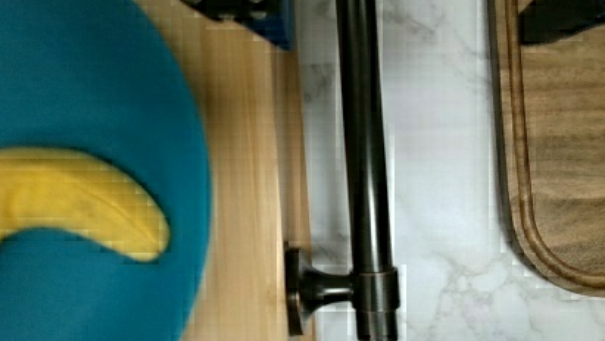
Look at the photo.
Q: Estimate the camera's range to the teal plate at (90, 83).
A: 194 mm
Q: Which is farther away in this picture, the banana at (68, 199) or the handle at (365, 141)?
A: The handle
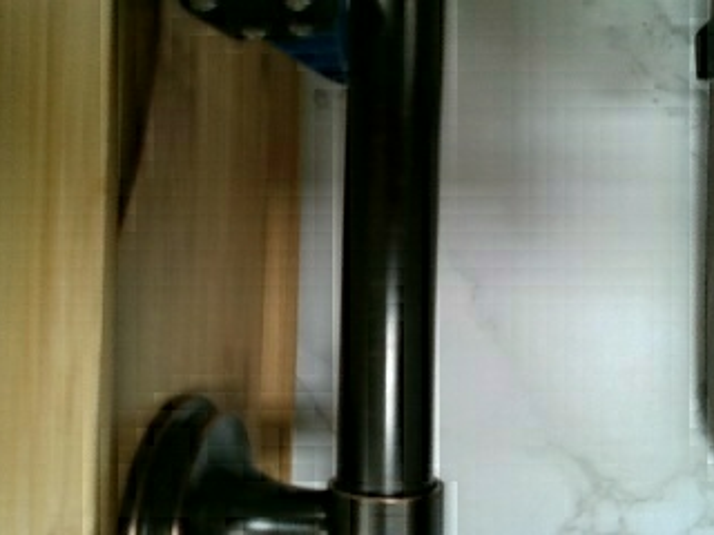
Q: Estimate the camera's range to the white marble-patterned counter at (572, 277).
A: 225 mm
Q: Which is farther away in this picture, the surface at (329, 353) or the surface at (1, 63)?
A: The surface at (329, 353)
